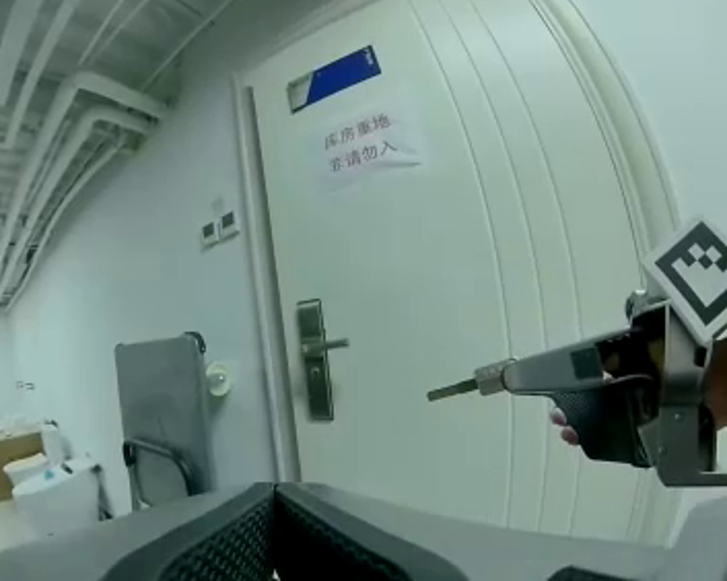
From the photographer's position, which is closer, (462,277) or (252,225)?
(462,277)

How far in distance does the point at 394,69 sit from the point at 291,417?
103.8 cm

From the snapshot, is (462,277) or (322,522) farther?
(462,277)

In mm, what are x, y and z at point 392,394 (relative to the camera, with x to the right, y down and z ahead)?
(78, 252, 754)

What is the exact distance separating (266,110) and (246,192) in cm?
28.3

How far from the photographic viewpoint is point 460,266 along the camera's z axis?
728mm

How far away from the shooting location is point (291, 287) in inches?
34.16

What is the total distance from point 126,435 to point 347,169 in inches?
53.07

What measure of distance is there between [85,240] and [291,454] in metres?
2.03

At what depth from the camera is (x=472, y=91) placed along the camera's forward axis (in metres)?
0.73

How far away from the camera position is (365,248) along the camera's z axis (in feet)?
2.63

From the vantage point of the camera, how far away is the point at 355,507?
8.2cm

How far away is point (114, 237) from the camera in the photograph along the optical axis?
1.41 metres

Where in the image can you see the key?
(464, 388)

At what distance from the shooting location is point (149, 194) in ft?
4.18

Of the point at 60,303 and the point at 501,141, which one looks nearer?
the point at 501,141

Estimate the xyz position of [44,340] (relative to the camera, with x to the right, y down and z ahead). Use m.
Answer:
(-3.083, 0.415, 1.985)

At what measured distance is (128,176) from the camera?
4.536ft
